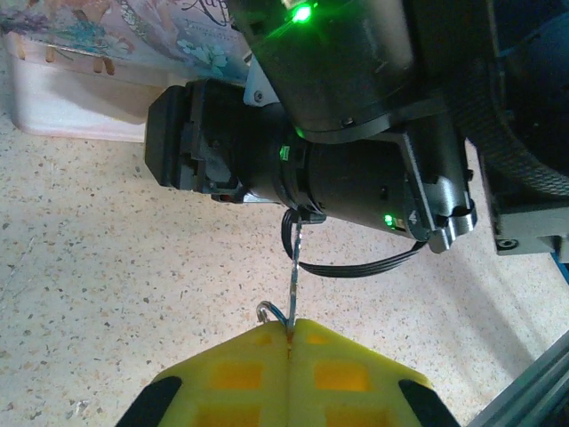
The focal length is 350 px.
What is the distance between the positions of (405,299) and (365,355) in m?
0.333

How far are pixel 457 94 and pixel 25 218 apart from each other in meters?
0.251

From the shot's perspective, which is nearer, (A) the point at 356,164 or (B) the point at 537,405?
(A) the point at 356,164

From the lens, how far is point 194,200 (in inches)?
11.51

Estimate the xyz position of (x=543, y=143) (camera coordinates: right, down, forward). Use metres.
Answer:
(0.077, -0.021, 0.102)

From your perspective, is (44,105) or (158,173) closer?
(158,173)

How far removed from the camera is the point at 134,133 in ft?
0.887

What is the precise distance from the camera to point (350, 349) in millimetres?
74

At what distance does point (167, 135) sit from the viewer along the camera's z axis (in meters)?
0.200

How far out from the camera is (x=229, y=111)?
0.188 metres

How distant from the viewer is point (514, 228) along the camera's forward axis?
110mm

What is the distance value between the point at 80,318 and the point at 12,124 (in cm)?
14.7

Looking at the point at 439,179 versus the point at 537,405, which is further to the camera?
the point at 537,405

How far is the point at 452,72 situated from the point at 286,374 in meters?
0.089

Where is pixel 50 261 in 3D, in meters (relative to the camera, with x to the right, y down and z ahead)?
(-0.149, 0.031, 0.217)

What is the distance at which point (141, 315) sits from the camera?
0.232 m

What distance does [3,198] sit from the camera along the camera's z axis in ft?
0.717
